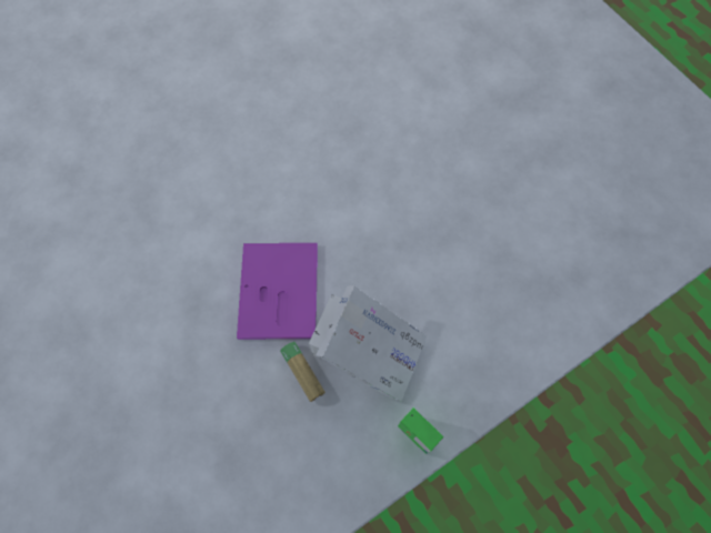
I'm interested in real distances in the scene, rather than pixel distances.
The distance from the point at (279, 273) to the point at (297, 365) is 12.1 cm.
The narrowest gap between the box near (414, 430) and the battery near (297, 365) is 9.0 cm.
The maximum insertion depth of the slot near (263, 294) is 0.5 cm.
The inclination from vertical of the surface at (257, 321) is 90 deg.
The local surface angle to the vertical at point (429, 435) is 90 deg.
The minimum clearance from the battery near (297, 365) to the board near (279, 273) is 0.6 cm.
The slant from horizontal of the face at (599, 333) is 0 deg.
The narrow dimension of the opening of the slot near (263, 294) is 1.0 cm.
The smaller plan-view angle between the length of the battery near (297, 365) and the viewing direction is 29 deg.
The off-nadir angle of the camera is 21 deg.
